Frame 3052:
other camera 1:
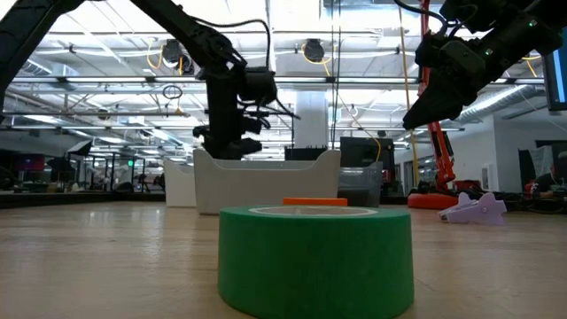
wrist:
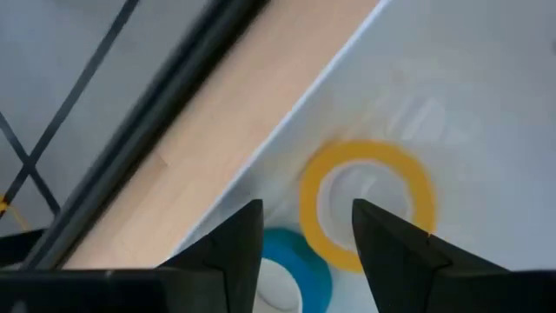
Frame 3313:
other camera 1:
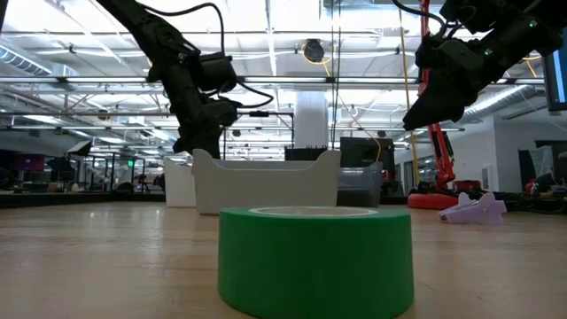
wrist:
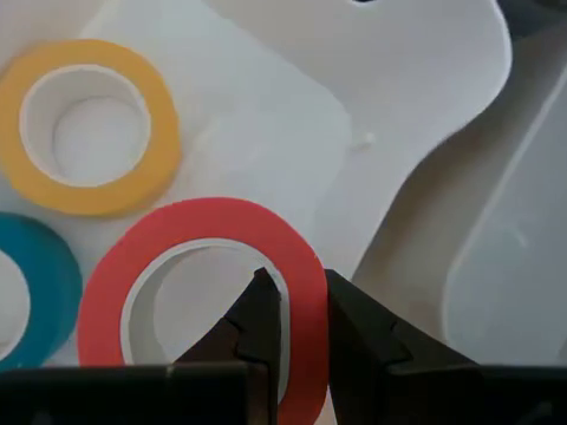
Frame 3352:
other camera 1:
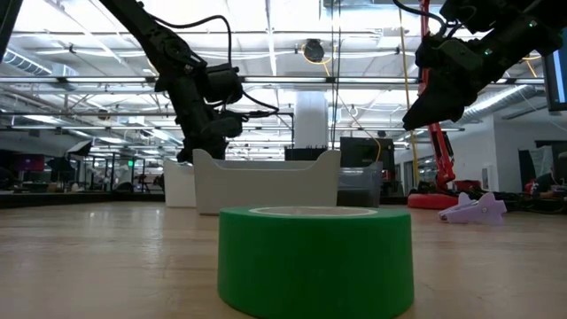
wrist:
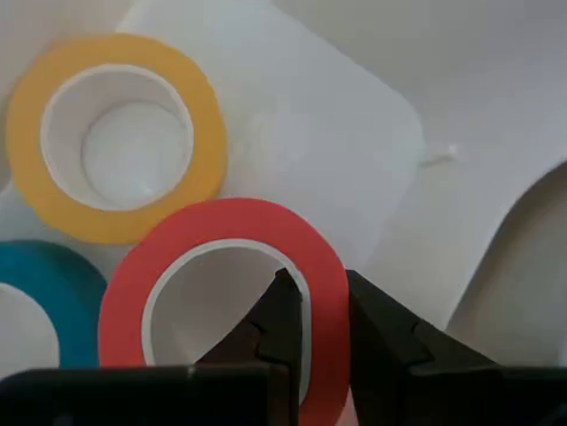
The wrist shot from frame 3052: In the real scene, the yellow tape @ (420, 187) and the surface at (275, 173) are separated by 0.077 m, point to point.
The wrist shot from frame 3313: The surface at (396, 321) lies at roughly 0.074 m from the camera.
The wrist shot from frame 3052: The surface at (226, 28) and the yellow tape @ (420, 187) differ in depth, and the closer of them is the yellow tape @ (420, 187).
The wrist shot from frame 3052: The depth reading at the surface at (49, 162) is 1.599 m.
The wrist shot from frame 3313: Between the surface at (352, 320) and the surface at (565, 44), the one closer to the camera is the surface at (352, 320).
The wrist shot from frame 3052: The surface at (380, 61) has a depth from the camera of 0.143 m.
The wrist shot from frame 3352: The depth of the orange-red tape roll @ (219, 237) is 0.095 m.
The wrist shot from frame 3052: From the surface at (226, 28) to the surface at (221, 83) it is 0.032 m.
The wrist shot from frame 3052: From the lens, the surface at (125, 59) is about 1.373 m away.
